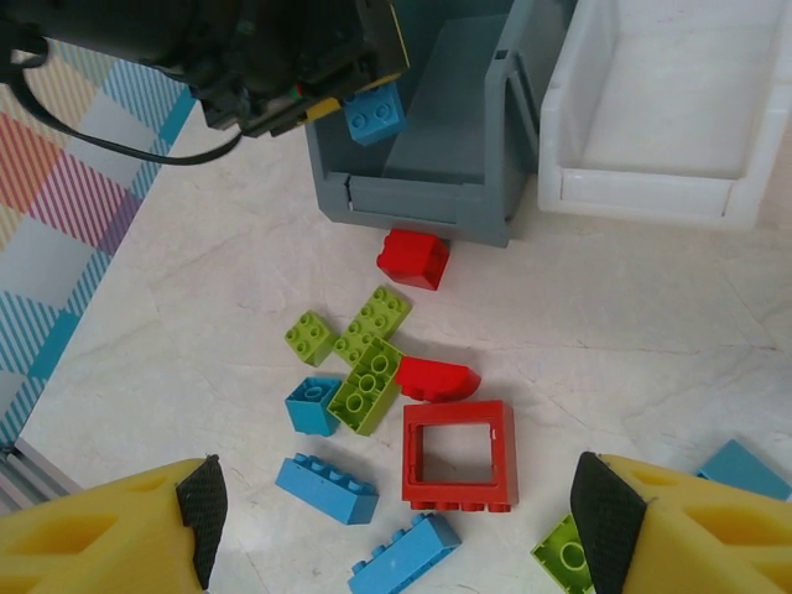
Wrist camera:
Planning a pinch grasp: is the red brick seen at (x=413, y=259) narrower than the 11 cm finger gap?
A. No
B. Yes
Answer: B. Yes
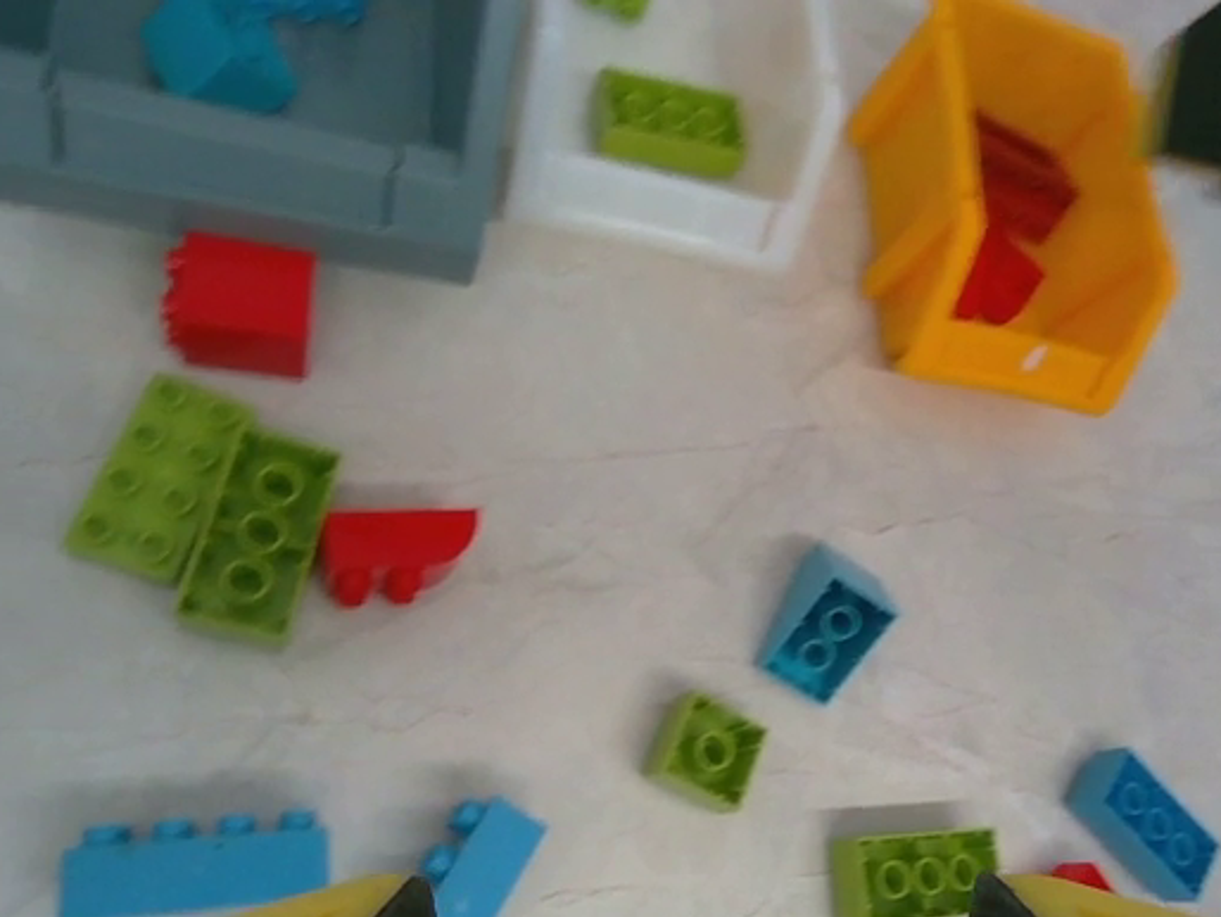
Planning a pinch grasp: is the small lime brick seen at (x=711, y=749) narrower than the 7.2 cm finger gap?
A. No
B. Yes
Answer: B. Yes
